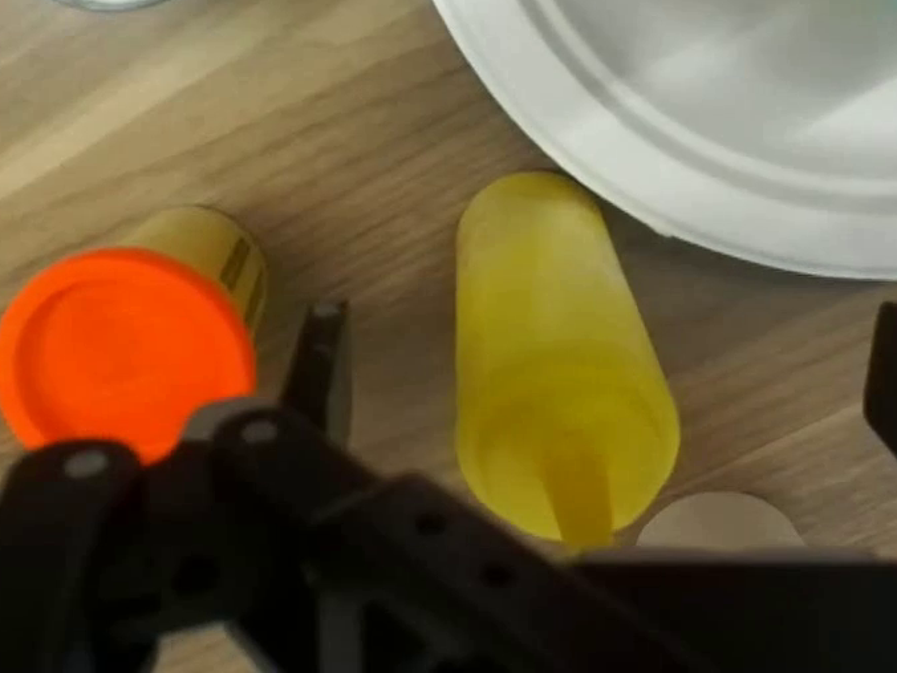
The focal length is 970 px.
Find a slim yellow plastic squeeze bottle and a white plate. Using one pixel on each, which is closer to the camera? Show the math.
Slim yellow plastic squeeze bottle: pixel (564, 402), depth ≈ 14.6 cm
White plate: pixel (835, 133), depth ≈ 21.9 cm
Comparison: 14.6 < 21.9
Answer: slim yellow plastic squeeze bottle
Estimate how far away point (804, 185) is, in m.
0.214
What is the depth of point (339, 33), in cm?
22.2
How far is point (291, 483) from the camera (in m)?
0.105
